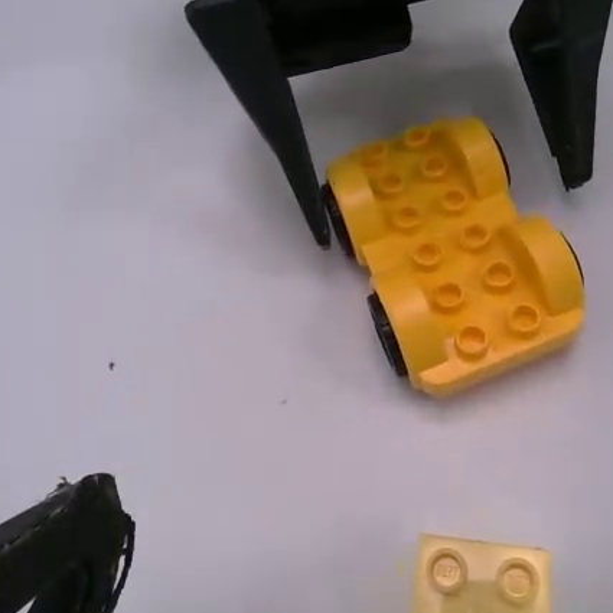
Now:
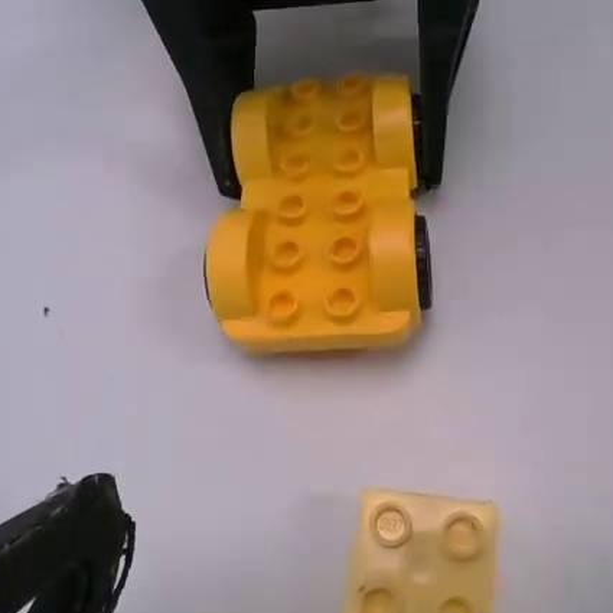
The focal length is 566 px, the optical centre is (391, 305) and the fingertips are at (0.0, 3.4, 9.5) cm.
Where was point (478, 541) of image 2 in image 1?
[533, 587]
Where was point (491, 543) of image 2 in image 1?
[545, 588]
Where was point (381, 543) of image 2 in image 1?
[438, 589]
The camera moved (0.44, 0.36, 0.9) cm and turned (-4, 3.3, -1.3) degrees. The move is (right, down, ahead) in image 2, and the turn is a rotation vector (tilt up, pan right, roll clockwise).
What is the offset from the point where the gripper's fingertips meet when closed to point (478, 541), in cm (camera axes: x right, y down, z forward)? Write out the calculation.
Same point in image 1: (533, 587)
Lens distortion: small, but the parallax is too slight for a reliable depth
Depth by eye ~ 12.5 cm
Right of the camera = (x - centre x) * depth / focal length = (478 - 391) * 12.5 / 566 = 1.9 cm
Down from the camera = (y - centre y) * depth / focal length = (541 - 305) * 12.5 / 566 = 5.2 cm
From the fingertips = (right, down, depth) - fingertips = (1.9, 5.2, 12.5) - (0.0, 3.4, 9.5) = (1.9, 1.8, 3.0) cm
Would closing now pinch that exact spot? no
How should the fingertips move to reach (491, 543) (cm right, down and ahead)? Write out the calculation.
Same point in image 1: (545, 588)
Lens distortion: small, but the parallax is too slight for a reliable depth
Depth by eye ~ 12.6 cm
Right of the camera = (x - centre x) * depth / focal length = (491 - 391) * 12.6 / 566 = 2.2 cm
Down from the camera = (y - centre y) * depth / focal length = (543 - 305) * 12.6 / 566 = 5.3 cm
From the fingertips = (right, down, depth) - fingertips = (2.2, 5.3, 12.6) - (0.0, 3.4, 9.5) = (2.2, 1.9, 3.1) cm
Would closing now pinch that exact spot? no
